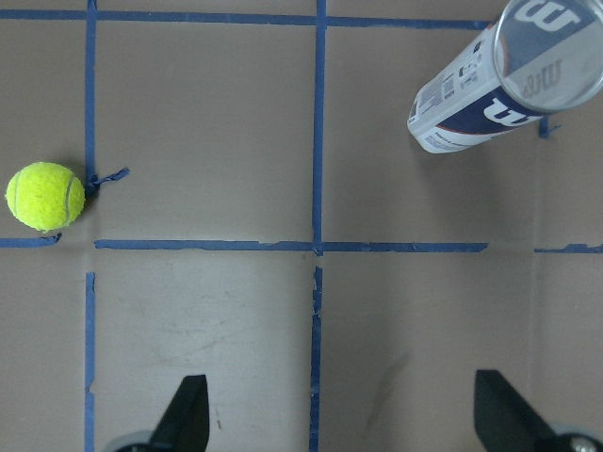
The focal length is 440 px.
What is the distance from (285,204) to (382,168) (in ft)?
0.362

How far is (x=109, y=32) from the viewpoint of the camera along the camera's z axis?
451 millimetres

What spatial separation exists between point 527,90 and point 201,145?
0.311 m

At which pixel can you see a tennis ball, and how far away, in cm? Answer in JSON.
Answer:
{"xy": [44, 197], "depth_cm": 40.1}

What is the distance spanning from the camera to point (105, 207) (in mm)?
458

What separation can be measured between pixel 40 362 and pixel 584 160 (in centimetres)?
62.5

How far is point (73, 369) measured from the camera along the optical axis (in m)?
0.463

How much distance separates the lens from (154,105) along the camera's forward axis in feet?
1.496

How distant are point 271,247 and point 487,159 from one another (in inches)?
9.89

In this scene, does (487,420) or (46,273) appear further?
(46,273)

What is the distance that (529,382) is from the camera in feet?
1.578

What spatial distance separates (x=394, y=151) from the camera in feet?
1.532

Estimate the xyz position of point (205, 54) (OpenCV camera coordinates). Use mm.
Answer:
(-104, -179, 456)

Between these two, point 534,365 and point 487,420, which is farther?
point 534,365

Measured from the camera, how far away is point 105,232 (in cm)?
45.9

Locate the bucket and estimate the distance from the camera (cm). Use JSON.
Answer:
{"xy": [489, 94], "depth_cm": 29.5}

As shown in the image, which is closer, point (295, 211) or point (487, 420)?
point (487, 420)

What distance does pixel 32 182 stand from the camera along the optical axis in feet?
1.310

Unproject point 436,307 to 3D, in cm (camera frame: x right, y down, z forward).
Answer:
(14.3, 9.0, 47.5)
